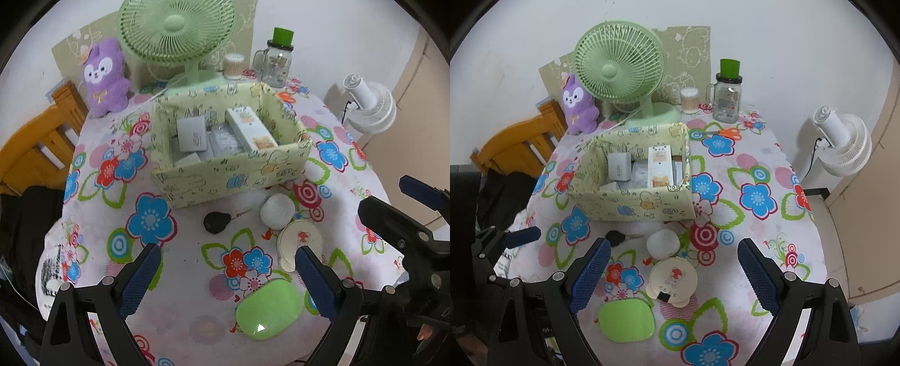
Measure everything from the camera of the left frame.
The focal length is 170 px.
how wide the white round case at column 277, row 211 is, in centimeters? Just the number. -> 4.7
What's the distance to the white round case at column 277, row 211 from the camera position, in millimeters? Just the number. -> 241
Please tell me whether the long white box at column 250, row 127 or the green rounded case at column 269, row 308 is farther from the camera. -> long white box
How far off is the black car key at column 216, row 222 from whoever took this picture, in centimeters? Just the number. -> 24.5
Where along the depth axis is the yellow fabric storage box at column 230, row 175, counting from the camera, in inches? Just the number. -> 7.9
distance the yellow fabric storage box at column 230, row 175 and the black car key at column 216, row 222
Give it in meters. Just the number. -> 0.078
